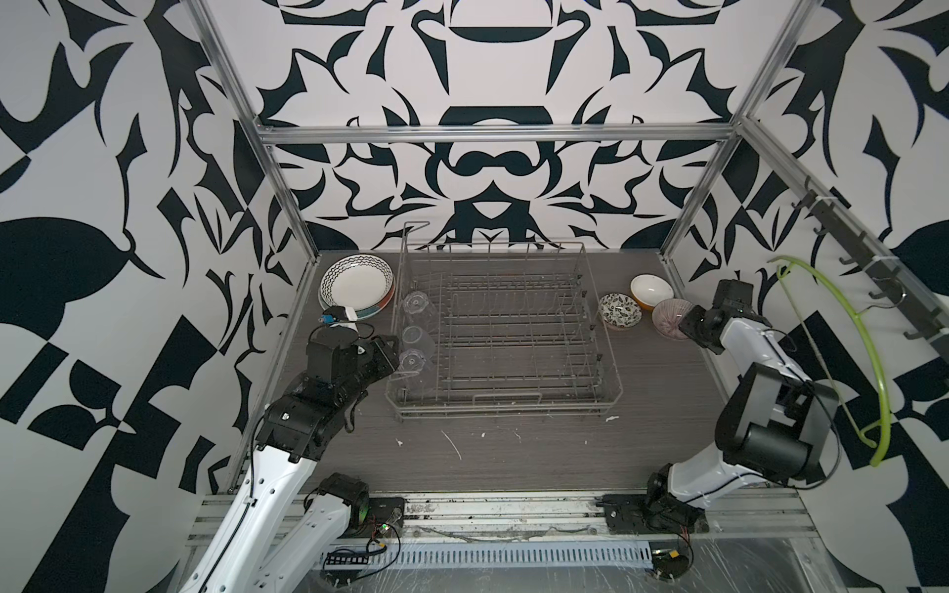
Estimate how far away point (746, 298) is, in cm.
71.2
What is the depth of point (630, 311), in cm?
104.8
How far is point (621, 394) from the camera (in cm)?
76.4
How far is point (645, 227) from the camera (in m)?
1.212
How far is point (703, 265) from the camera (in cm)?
111.3
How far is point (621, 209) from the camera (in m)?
1.178
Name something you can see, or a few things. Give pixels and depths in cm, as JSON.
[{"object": "grey wire dish rack", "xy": [490, 329], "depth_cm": 100.0}, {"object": "clear faceted plastic cup", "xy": [458, 369], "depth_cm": 98.7}, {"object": "green plastic hanger", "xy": [780, 270], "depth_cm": 80.0}]
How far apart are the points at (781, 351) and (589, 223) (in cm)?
72.1
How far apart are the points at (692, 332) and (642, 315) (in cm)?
18.1
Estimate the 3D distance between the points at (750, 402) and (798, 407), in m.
0.080
